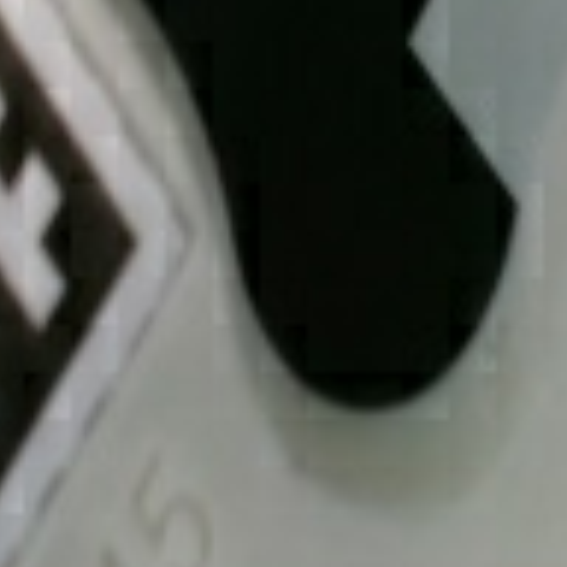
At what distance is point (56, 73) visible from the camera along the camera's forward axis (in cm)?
6.3

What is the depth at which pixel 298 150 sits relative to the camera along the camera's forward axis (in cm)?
10.8

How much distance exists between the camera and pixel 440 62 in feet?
0.353

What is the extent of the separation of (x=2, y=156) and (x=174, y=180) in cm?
1.1

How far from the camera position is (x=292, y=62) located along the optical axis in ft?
0.351

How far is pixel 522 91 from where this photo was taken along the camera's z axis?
10.8 centimetres

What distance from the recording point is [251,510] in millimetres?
69

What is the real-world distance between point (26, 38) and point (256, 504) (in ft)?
0.081

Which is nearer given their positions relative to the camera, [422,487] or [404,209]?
[422,487]

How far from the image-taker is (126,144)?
6.4 centimetres

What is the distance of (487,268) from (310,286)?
2.1 centimetres

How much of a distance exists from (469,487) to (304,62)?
4.5 centimetres

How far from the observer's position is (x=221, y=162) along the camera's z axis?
0.355ft

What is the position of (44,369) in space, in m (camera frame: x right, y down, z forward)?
(-0.017, 0.003, 0.067)

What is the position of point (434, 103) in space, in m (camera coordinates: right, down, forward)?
(0.018, -0.012, 0.108)

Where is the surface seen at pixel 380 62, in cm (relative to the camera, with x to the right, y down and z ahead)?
(1.1, -1.4, 10.7)

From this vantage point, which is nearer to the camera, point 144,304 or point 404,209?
point 144,304

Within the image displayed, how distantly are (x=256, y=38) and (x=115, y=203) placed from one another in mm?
44

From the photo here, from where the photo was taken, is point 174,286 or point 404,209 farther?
point 404,209

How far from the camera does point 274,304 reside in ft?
0.363
